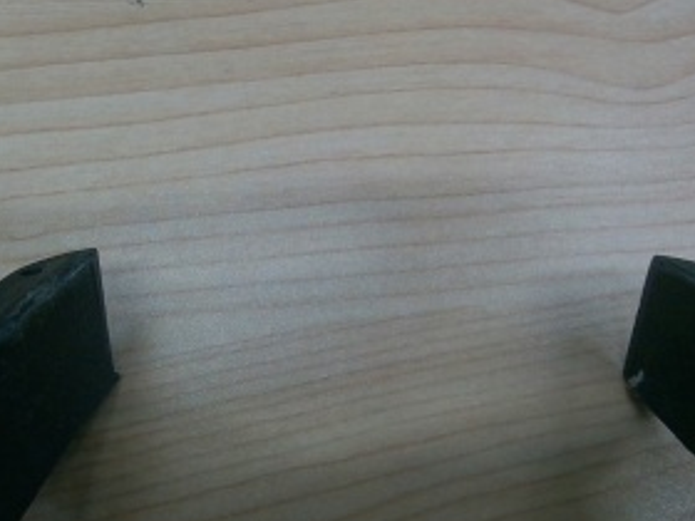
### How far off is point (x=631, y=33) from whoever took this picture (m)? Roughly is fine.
Somewhere near 0.14 m.

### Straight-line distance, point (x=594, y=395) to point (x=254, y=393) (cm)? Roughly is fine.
About 6 cm.

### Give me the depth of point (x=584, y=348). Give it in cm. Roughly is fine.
Close to 10 cm.

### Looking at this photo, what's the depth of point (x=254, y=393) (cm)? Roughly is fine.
It's about 9 cm away.

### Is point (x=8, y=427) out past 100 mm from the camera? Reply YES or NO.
NO

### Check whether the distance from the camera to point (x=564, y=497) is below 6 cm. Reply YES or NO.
NO

